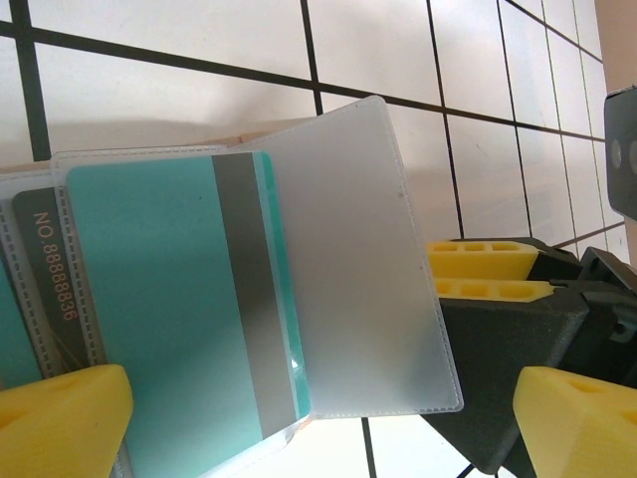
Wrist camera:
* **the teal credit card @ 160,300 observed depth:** 9cm
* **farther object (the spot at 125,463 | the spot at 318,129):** the spot at 318,129
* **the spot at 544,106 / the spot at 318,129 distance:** 31cm
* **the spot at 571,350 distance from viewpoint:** 11cm
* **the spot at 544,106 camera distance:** 34cm
